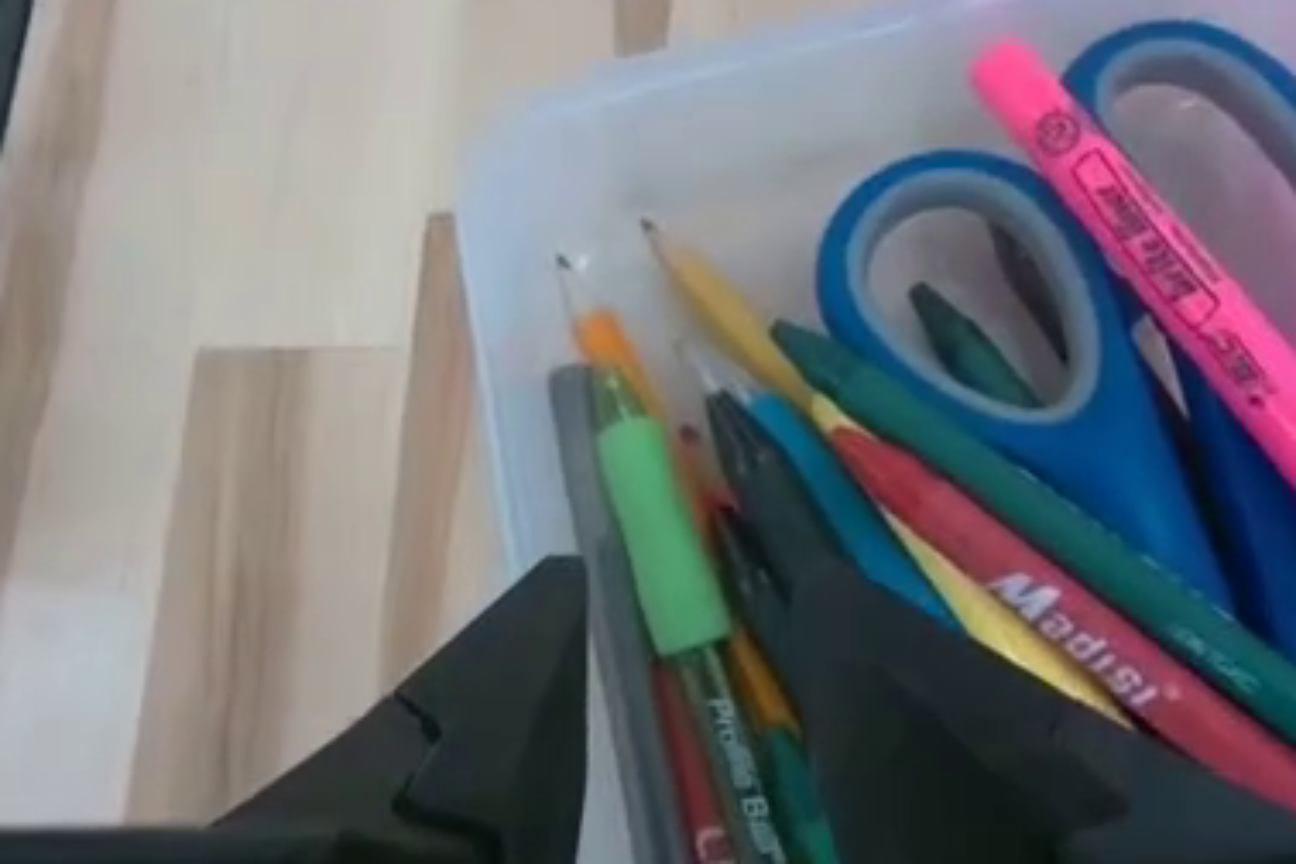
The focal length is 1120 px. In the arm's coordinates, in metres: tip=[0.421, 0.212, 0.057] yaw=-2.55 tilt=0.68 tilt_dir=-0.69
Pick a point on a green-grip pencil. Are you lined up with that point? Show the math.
Green-grip pencil: pixel (646, 553)
Going straight down, the gripper lands at: (738, 640)
Error right in the picture ≈ -0.012 m
Error up in the picture ≈ 0.012 m
Picture right, in the arm's axes = (cos(yaw), sin(yaw)) = (cos(-2.55), sin(-2.55)) = (-0.830, -0.558)
Picture up, in the arm's axes = (-sin(yaw), cos(yaw)) = (0.558, -0.830)
Move = error right × picture right + error up × picture up = -0.012 × (-0.830, -0.558) + 0.012 × (0.558, -0.830) = (0.017, -0.003) m
Target = tip + move = (0.421, 0.212) + (0.017, -0.003) = (0.438, 0.209) m
Distance to move = √(0.017² + (-0.003)²) = 0.017 m
Lined up (within 0.02 m)? 0.017 < 0.02, so yes
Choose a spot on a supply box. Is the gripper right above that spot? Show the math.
Supply box: pixel (516, 300)
Going straight down, the gripper lands at: (738, 640)
Error right in the picture ≈ -0.039 m
Error up in the picture ≈ 0.061 m
Picture right, in the arm's axes = (cos(yaw), sin(yaw)) = (cos(-2.55), sin(-2.55)) = (-0.830, -0.558)
Picture up, in the arm's axes = (-sin(yaw), cos(yaw)) = (0.558, -0.830)
Move = error right × picture right + error up × picture up = -0.039 × (-0.830, -0.558) + 0.061 × (0.558, -0.830) = (0.066, -0.029) m
Target = tip + move = (0.421, 0.212) + (0.066, -0.029) = (0.487, 0.183) m
Distance to move = √(0.066² + (-0.029)²) = 0.072 m
Lined up (within 0.02 m)? 0.072 ≥ 0.02, so no
